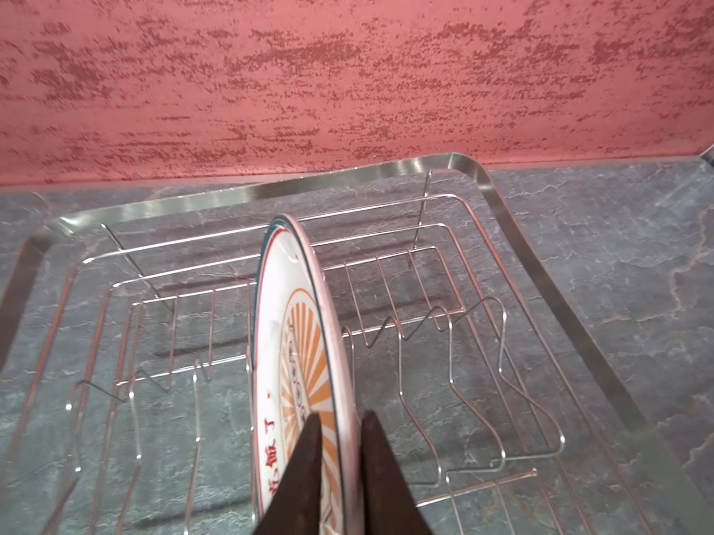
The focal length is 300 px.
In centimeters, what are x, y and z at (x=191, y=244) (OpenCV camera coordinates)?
(-18.0, -2.4, 31.2)

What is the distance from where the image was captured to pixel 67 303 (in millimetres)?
273

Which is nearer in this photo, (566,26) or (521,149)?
(566,26)

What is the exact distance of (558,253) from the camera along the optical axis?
0.324 m

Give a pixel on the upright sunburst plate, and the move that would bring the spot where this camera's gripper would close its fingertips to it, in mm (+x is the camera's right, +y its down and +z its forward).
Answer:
[288, 333], offset (-33, -12, 80)

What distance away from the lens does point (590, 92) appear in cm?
34.2

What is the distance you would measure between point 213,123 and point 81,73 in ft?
0.398

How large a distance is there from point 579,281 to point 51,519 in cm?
46.4

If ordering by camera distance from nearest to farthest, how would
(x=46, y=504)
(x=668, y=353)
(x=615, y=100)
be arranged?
1. (x=46, y=504)
2. (x=668, y=353)
3. (x=615, y=100)

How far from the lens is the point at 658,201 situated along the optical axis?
1.194 feet

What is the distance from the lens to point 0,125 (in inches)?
11.80

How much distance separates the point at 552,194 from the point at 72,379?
512mm

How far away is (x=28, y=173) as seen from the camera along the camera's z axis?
358 millimetres

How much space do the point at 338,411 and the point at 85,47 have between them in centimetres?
36.9

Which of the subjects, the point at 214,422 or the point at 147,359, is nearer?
the point at 214,422

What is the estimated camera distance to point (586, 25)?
0.938 ft

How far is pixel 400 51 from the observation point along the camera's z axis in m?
0.283

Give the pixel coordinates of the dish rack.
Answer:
[238,193]

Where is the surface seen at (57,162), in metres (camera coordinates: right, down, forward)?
(-0.377, -0.123, 0.349)
